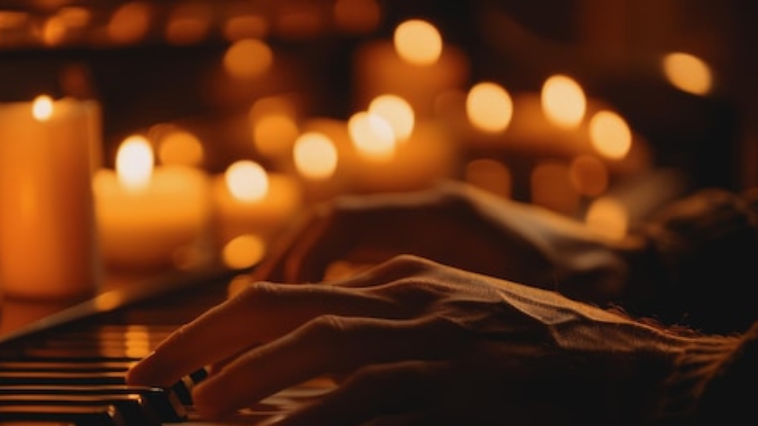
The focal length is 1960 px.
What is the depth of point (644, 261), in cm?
101.2
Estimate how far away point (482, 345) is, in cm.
68.6
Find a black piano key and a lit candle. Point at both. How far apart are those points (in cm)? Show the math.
Black piano key: at (8, 415), depth ≈ 66.0 cm
Lit candle: at (43, 196), depth ≈ 82.3 cm
Difference across the image ≈ 8.5 cm
Depth difference = 82.3 - 66.0 = 16.3 cm
Total distance = sqrt(difference across the image^2 + depth difference^2) = sqrt(8.5^2 + 16.3^2) = 18.4 cm
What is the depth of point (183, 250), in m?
0.95
